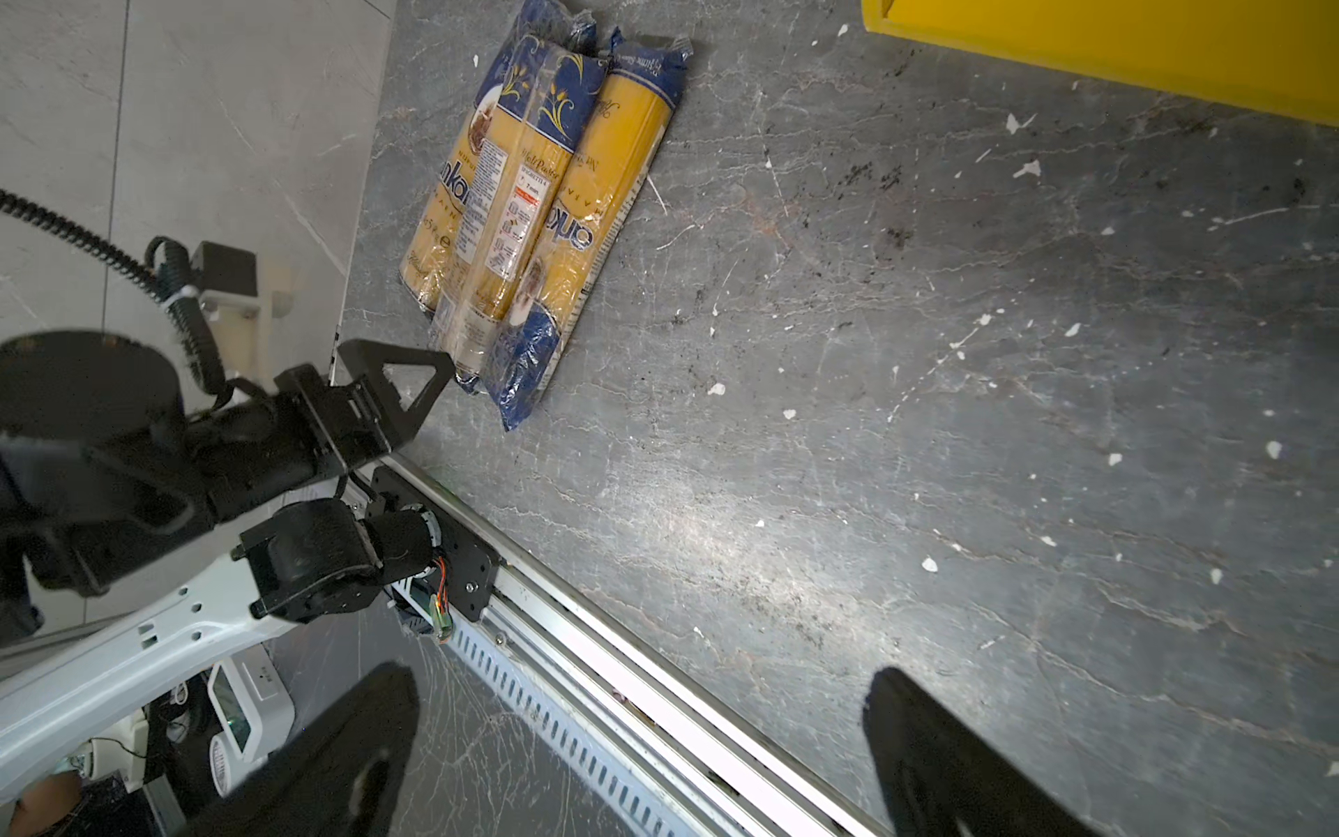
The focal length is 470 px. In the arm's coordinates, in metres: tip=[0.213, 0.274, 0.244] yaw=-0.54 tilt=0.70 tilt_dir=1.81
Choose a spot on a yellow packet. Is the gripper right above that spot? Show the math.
Yellow packet: at (546, 102)
Going straight down, the gripper lands at: (824, 505)
Error right in the picture ≈ -0.180 m
Error up in the picture ≈ 0.269 m
Picture right, in the arm's axes = (cos(yaw), sin(yaw)) = (cos(-0.54), sin(-0.54)) = (0.858, -0.514)
Picture up, in the arm's axes = (-sin(yaw), cos(yaw)) = (0.514, 0.858)
Move = error right × picture right + error up × picture up = -0.180 × (0.858, -0.514) + 0.269 × (0.514, 0.858) = (-0.016, 0.323) m
Goal = tip + move = (0.213, 0.274) + (-0.016, 0.323) = (0.197, 0.597) m
Length of the move = √((-0.016)² + 0.323²) = 0.323 m
Lined up (within 0.02 m)? 0.323 ≥ 0.02, so no
